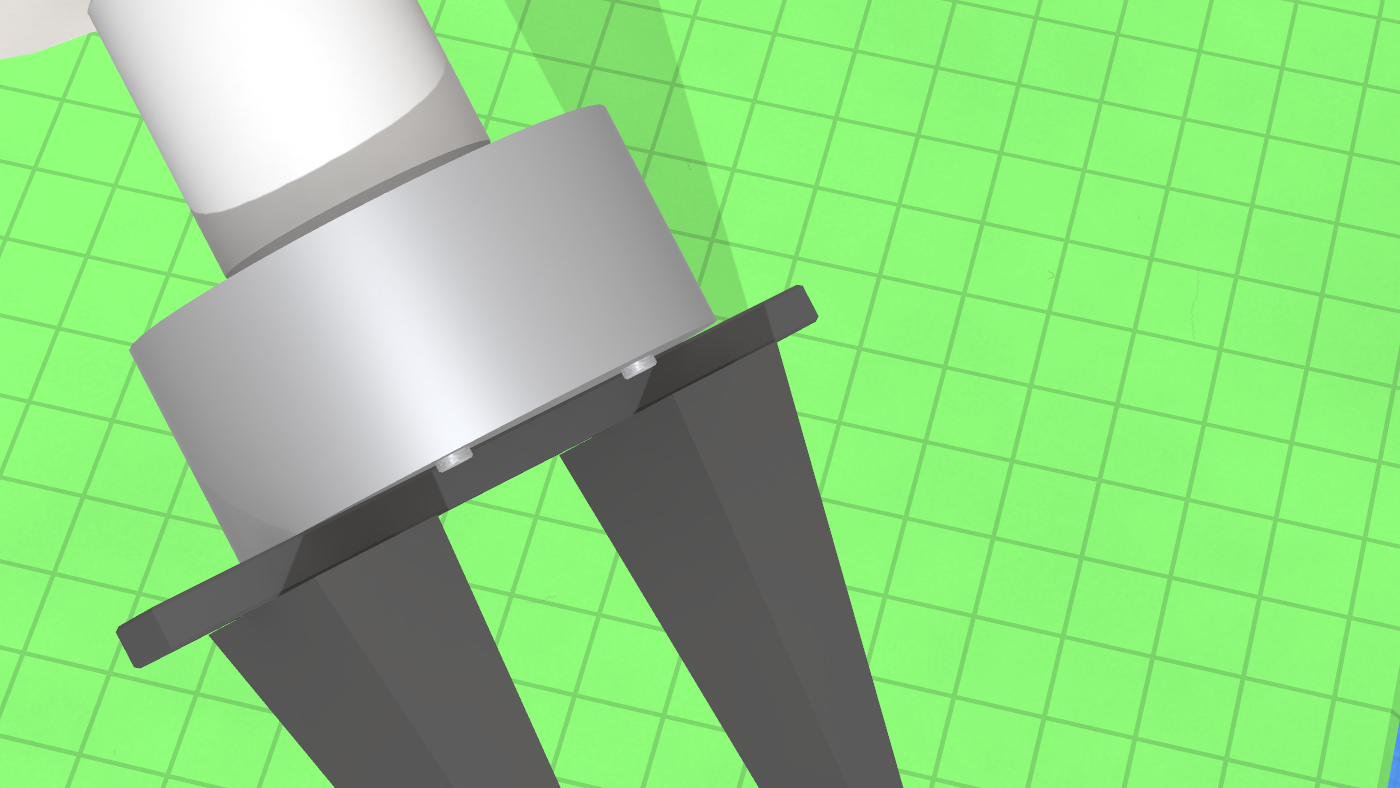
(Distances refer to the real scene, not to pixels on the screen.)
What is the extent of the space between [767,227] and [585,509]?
7.3 centimetres

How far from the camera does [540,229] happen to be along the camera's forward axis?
1.545 ft

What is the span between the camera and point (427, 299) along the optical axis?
46.4 cm

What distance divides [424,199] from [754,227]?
0.279 meters

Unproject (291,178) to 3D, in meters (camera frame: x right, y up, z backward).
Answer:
(-0.053, 0.028, -0.481)

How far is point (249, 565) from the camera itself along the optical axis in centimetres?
46.8

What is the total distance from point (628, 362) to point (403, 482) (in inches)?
1.35

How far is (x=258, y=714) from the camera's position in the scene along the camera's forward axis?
689 millimetres

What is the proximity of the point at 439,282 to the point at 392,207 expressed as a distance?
11 millimetres

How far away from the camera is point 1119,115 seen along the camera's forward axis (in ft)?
2.469

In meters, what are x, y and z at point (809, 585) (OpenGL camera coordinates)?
(0.015, -0.026, -0.510)

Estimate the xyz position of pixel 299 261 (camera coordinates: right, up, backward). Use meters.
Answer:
(-0.050, 0.017, -0.465)

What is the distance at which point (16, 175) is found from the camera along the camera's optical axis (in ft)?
2.455

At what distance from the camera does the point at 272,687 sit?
1.579 ft

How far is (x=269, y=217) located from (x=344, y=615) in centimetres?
5.6

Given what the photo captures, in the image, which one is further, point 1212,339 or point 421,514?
point 1212,339

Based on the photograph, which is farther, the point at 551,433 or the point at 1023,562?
the point at 1023,562

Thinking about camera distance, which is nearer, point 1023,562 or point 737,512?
point 737,512

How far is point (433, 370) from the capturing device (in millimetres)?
464

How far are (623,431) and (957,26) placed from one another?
10.68 inches

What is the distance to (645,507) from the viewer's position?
0.515 meters
